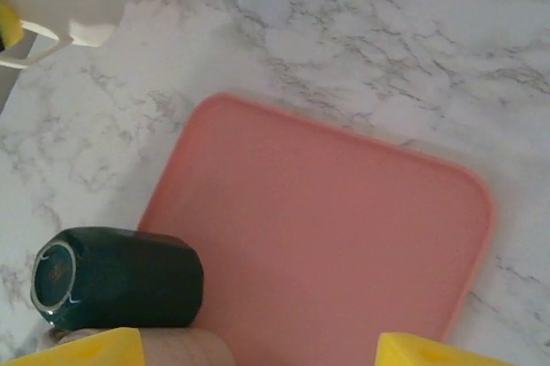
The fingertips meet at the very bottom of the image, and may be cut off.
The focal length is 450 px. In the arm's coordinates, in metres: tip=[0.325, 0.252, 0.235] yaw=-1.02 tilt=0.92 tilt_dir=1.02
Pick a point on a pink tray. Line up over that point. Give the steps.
Pink tray: pixel (334, 238)
Where the gripper would land: (446, 349)
Gap right in the picture ≈ -0.065 m
Gap up in the picture ≈ 0.074 m
Picture right, in the arm's axes = (cos(yaw), sin(yaw)) = (cos(-1.02), sin(-1.02)) = (0.523, -0.852)
Picture up, in the arm's axes = (-sin(yaw), cos(yaw)) = (0.852, 0.523)
Move = gap right × picture right + gap up × picture up = -0.065 × (0.523, -0.852) + 0.074 × (0.852, 0.523) = (0.029, 0.094) m
Goal = tip + move = (0.325, 0.252) + (0.029, 0.094) = (0.354, 0.346) m
Distance to move = √(0.029² + 0.094²) = 0.098 m
Lined up before moving (within 0.02 m)? 0.098 ≥ 0.02, so no
